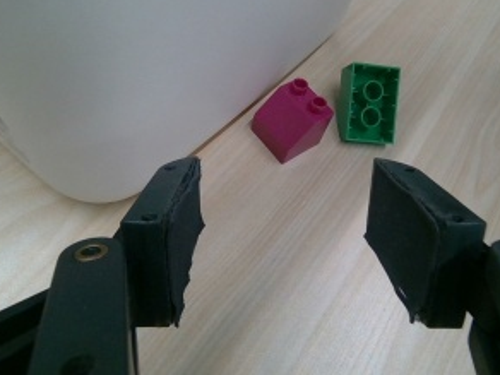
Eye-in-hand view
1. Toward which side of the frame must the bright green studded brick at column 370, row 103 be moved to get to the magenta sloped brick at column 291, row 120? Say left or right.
left
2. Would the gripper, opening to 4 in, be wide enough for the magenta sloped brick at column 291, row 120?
Yes
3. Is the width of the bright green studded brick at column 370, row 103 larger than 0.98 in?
Yes
